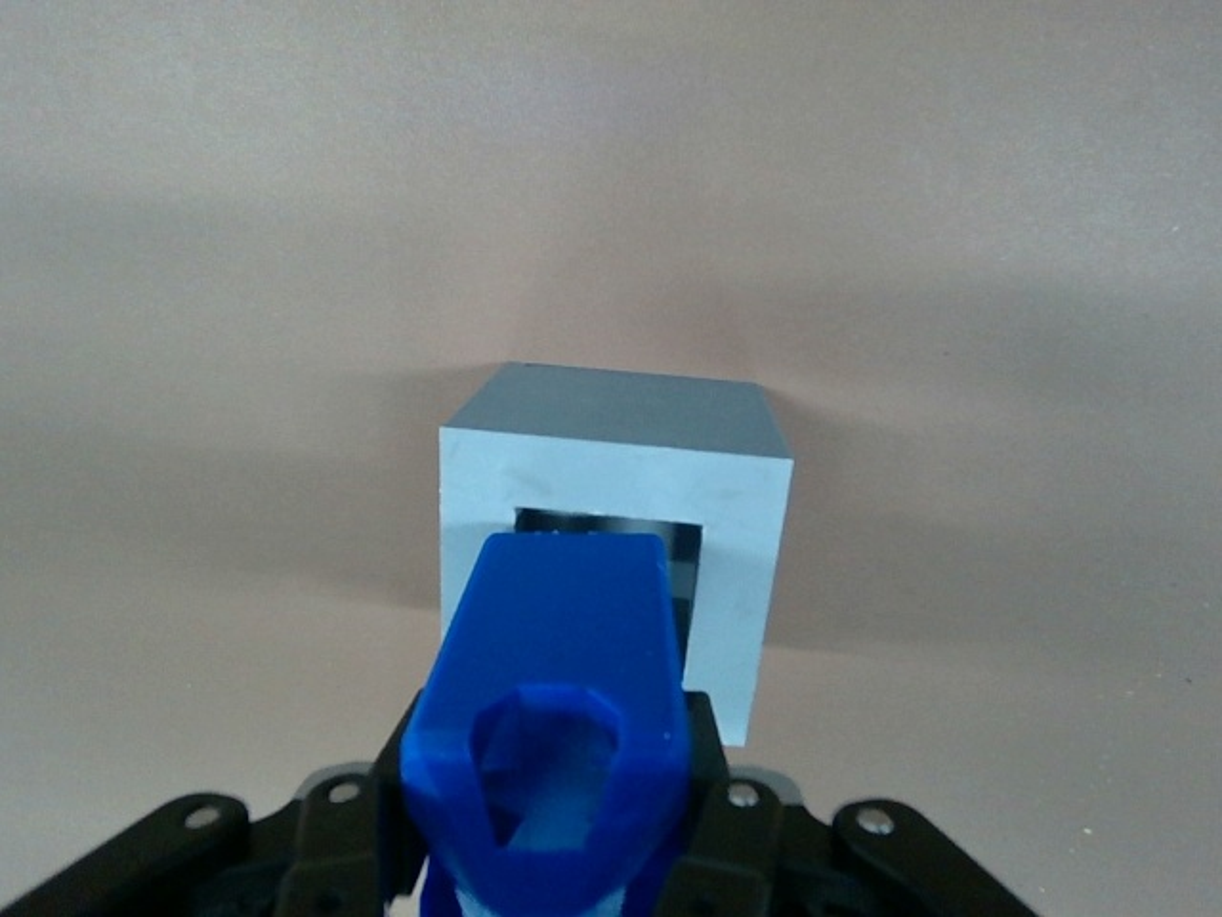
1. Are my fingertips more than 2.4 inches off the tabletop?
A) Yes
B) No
A
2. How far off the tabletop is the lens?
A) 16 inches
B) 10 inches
B
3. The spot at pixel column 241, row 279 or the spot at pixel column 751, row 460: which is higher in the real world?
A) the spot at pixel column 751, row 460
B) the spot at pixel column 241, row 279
A
